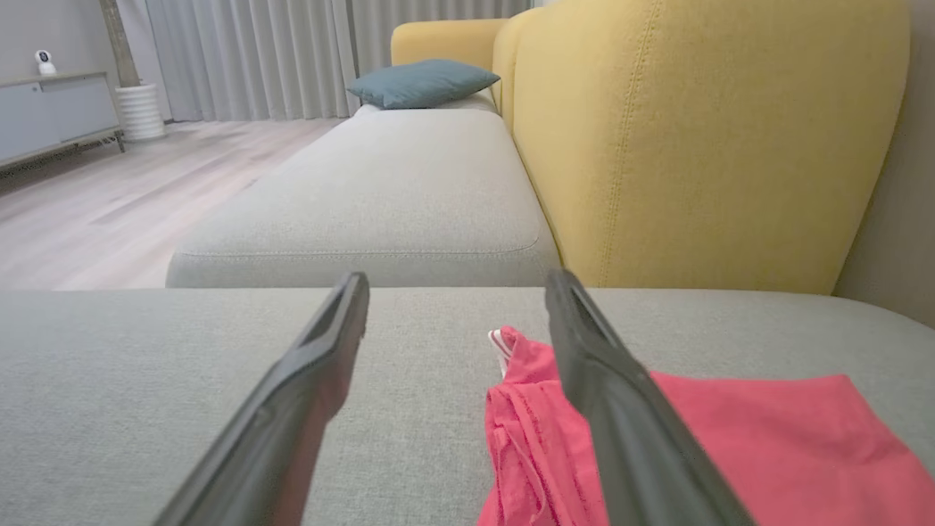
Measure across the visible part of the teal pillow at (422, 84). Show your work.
Real size: about 52.9 cm
Endpoints: (357, 96), (491, 72)
Size in pixels = sqrt((491 - 357)^2 + (96 - 72)^2) = 136 px
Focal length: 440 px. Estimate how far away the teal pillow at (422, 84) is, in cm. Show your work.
Depth = focal length * real size / size in pixels = 440 * 52.9 / 136 = 171.1 cm
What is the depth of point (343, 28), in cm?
341.5
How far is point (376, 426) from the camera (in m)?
0.253
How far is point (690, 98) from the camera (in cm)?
42.5
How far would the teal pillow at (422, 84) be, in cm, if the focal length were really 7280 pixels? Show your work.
Depth = focal length * real size / size in pixels = 7280 * 52.9 / 136 = 2831.7 cm
